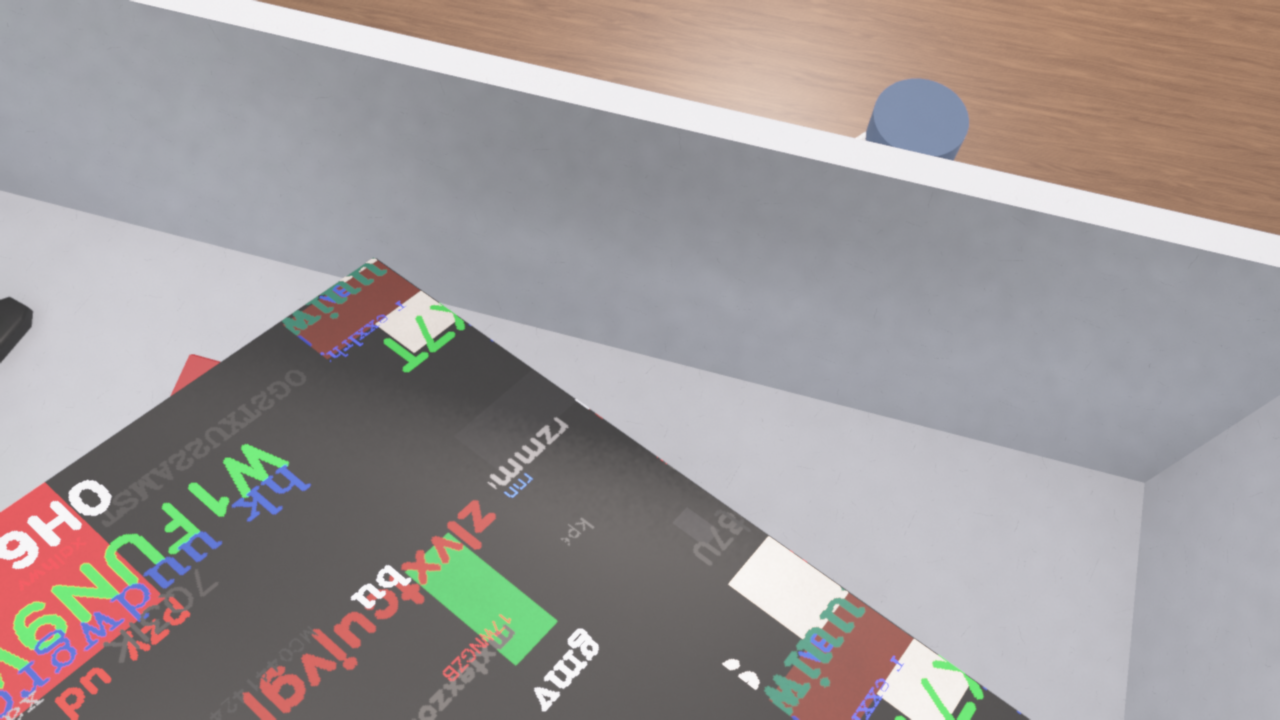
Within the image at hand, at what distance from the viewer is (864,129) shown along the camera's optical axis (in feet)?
5.09

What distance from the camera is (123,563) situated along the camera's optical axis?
26.7 centimetres

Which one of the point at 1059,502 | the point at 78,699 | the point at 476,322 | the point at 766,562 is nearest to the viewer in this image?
the point at 78,699

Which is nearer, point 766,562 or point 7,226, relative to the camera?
point 766,562

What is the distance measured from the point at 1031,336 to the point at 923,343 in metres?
0.04

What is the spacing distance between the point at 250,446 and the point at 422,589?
0.221 feet

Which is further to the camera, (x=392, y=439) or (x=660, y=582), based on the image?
(x=392, y=439)

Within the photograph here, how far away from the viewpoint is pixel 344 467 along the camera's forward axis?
29.1cm

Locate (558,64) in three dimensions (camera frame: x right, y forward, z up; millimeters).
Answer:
(-124, 1596, 450)

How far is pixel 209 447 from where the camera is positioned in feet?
0.95

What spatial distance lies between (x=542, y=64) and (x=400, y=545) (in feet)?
4.63

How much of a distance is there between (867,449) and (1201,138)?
138.1 cm

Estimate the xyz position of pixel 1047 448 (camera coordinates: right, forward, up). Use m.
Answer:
(0.166, 0.428, -0.036)

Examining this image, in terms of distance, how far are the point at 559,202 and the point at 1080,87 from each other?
1455mm

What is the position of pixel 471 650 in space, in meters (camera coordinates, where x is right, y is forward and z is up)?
(-0.042, 0.260, -0.072)

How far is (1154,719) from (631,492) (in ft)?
0.72

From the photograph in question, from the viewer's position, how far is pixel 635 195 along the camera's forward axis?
339mm

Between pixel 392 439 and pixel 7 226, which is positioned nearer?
pixel 392 439

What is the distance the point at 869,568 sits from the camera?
1.370 ft

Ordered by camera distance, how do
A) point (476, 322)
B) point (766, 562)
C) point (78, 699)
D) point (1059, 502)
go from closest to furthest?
point (78, 699)
point (766, 562)
point (1059, 502)
point (476, 322)

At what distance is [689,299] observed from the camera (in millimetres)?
395

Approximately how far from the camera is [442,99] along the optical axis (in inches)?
12.59

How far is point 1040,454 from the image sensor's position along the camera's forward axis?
0.43 metres
